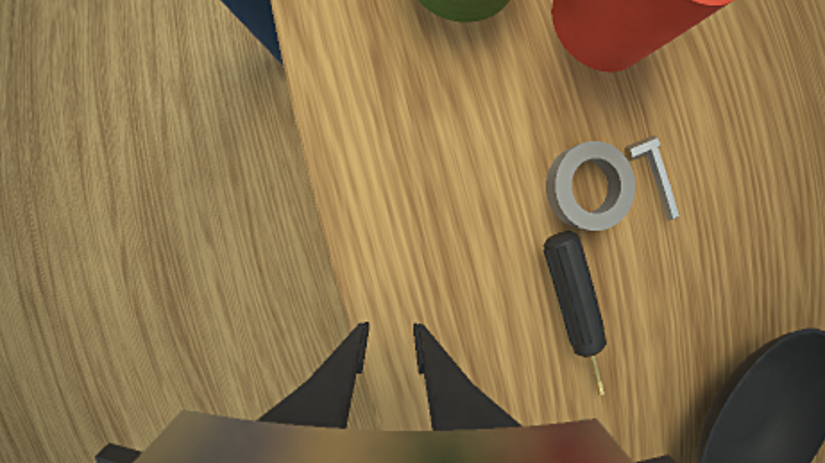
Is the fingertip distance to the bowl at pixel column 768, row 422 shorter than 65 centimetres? Yes
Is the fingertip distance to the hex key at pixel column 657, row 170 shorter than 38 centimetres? Yes
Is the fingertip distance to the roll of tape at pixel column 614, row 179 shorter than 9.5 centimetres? No
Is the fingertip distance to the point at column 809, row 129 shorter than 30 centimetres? No
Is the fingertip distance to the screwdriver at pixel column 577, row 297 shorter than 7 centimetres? No
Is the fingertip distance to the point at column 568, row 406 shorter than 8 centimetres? No
